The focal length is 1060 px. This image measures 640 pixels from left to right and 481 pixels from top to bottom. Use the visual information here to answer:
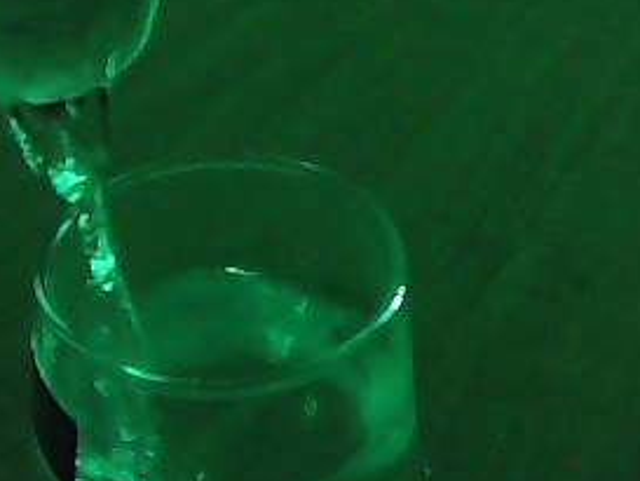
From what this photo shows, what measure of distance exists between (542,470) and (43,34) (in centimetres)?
32.3

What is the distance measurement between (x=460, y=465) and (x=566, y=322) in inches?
3.90

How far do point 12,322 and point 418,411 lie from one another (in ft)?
0.612

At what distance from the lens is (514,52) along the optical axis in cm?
68.3

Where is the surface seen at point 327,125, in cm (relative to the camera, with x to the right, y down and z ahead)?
(0.4, -6.7, 61.4)

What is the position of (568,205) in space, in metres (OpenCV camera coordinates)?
(0.130, -0.018, 0.557)

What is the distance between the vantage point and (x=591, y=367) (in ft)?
1.527

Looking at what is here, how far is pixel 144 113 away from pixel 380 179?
0.150m

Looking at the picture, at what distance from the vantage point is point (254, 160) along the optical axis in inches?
22.97

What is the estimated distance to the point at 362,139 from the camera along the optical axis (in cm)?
60.3

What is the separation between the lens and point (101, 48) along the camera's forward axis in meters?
0.151

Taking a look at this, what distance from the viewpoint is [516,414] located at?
0.445m

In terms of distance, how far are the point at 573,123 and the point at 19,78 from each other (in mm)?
507

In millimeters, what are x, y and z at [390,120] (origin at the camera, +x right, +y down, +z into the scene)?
(41, -70, 619)

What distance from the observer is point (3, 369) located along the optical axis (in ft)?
1.517

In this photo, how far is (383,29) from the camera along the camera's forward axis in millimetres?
704

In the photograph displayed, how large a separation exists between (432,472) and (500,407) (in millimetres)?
46

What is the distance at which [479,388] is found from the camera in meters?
0.455
